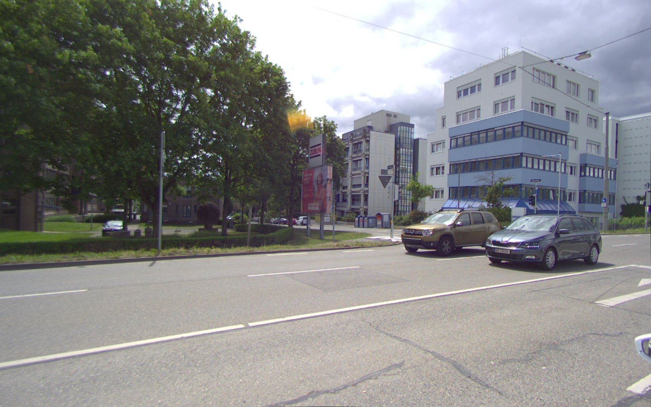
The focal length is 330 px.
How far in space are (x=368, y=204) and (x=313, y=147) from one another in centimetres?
4541

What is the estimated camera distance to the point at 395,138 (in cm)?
7177

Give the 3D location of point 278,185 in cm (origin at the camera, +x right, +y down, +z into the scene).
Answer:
(-407, -163, 2736)

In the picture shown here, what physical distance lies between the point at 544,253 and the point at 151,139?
1759 centimetres

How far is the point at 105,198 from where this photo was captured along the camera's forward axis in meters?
14.8

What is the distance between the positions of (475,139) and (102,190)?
1760 inches

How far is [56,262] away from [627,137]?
83264 millimetres

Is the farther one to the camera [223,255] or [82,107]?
[82,107]

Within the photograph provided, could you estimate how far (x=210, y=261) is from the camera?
9.17 meters

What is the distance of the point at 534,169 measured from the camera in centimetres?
4231

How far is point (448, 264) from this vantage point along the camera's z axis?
357 inches

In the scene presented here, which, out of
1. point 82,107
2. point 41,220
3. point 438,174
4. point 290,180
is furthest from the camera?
point 438,174

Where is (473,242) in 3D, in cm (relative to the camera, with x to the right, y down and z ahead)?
(544, 131, 1248)

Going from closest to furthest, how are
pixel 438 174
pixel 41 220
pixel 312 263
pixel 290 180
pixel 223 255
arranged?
pixel 312 263 < pixel 223 255 < pixel 290 180 < pixel 41 220 < pixel 438 174

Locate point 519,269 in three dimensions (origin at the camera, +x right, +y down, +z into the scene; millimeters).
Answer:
(4918, 1558, 8556)

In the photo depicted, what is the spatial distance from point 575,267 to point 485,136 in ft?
134

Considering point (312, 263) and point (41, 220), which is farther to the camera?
point (41, 220)

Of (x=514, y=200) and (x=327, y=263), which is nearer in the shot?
(x=327, y=263)

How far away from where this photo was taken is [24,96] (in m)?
11.7

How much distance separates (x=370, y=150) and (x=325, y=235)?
4762cm

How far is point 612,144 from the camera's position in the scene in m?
63.8

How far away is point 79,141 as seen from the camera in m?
13.7

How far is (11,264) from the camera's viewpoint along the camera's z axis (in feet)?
26.4
